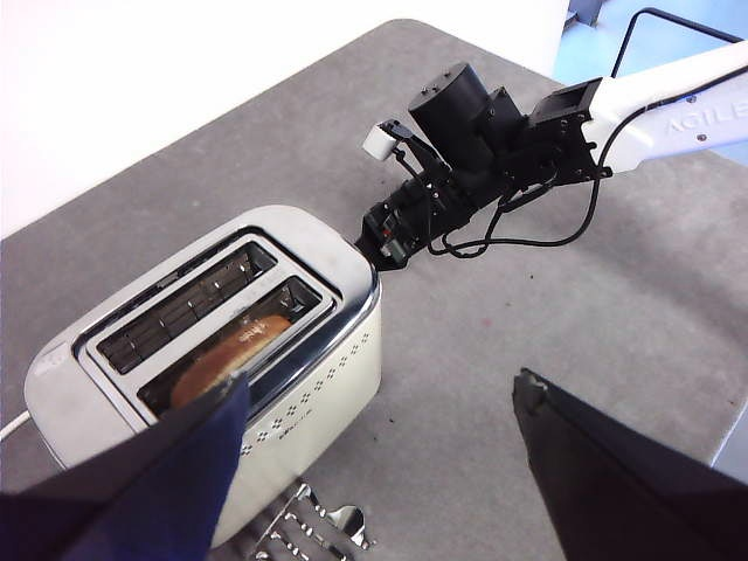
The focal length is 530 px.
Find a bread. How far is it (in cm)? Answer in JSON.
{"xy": [250, 338], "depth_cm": 38.8}
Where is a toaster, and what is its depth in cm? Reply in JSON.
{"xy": [102, 380], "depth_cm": 36.4}
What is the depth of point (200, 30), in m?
0.747
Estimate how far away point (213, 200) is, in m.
0.726
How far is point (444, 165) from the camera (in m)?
0.498
